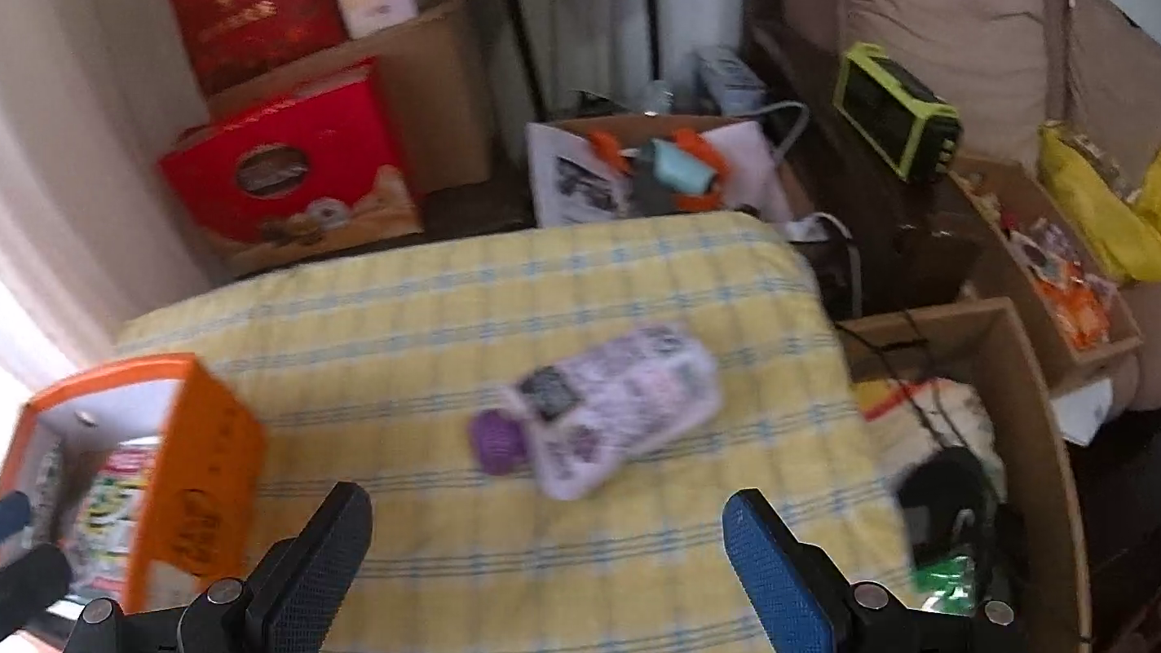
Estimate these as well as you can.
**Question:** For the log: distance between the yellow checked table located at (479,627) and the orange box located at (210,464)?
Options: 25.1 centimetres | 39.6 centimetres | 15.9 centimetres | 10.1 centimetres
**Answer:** 15.9 centimetres

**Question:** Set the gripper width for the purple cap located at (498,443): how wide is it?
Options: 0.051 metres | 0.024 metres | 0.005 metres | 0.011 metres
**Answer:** 0.024 metres

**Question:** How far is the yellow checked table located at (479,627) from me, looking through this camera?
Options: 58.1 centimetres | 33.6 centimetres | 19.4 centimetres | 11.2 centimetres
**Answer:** 19.4 centimetres

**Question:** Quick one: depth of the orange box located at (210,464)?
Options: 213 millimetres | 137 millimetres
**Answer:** 213 millimetres

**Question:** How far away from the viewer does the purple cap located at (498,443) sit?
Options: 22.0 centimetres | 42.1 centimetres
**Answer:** 22.0 centimetres

